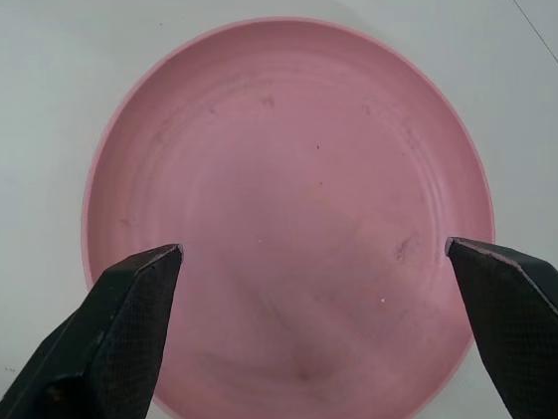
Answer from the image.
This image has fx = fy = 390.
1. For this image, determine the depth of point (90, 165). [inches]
6.7 inches.
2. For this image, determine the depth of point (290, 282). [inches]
7.6 inches.
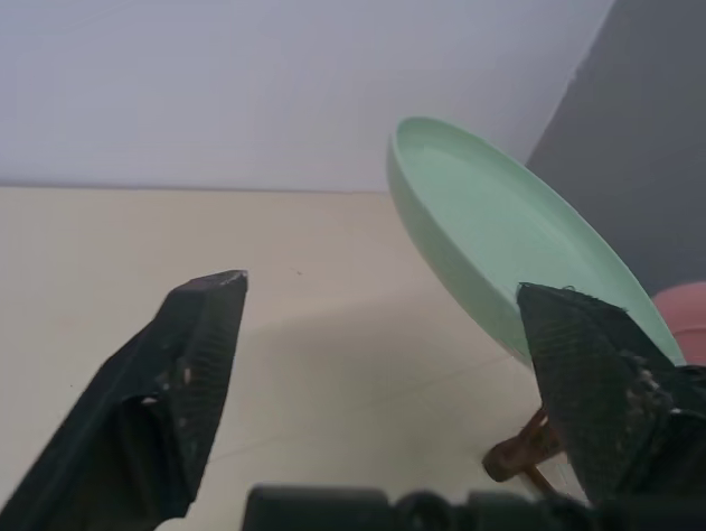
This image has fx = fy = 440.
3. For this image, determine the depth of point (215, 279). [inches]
3.5 inches.
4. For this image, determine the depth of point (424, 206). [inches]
6.9 inches.
